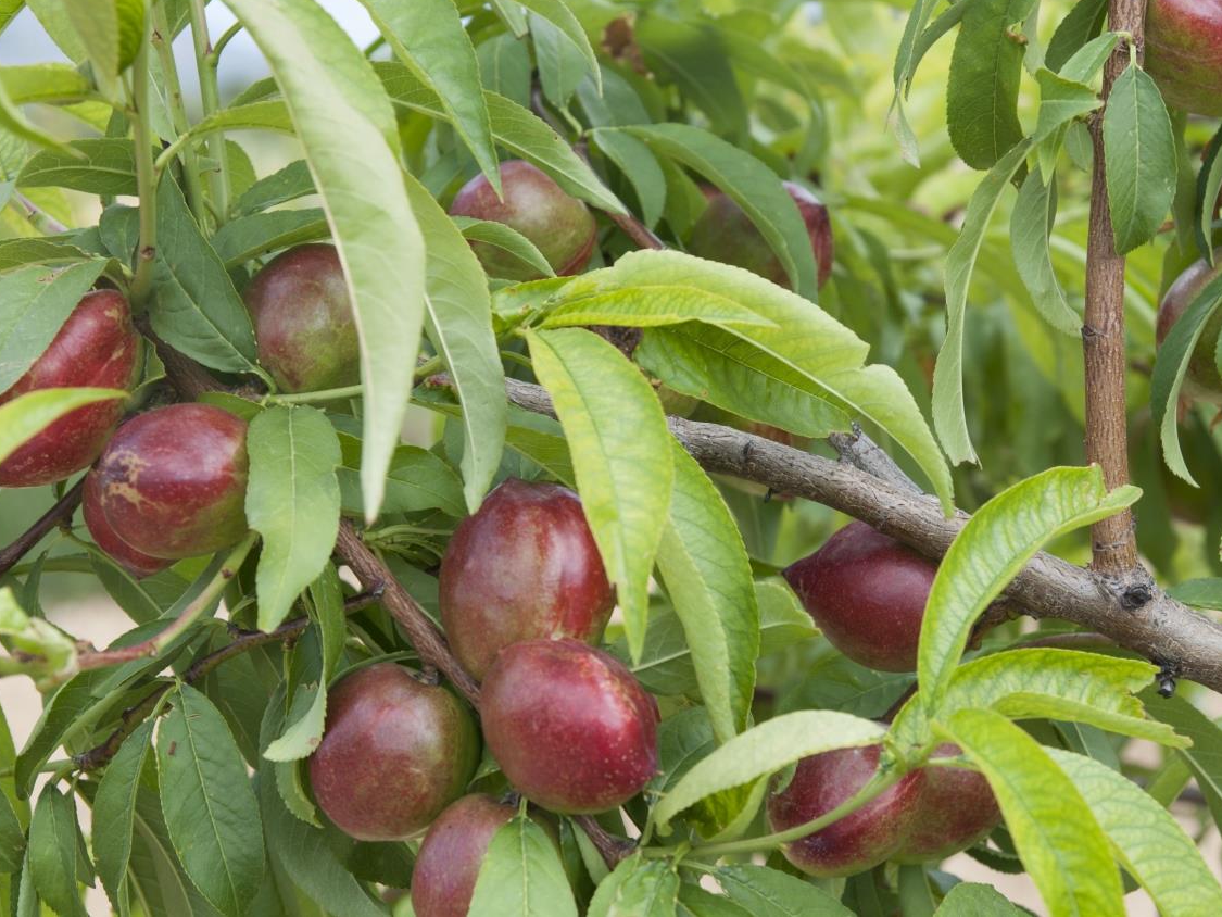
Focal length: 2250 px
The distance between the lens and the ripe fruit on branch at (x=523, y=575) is 62 cm.
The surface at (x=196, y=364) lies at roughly 65 cm from the camera.
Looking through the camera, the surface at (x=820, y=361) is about 61 cm away.
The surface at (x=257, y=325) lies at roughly 65 cm from the camera.
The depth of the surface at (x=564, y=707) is 58 cm.
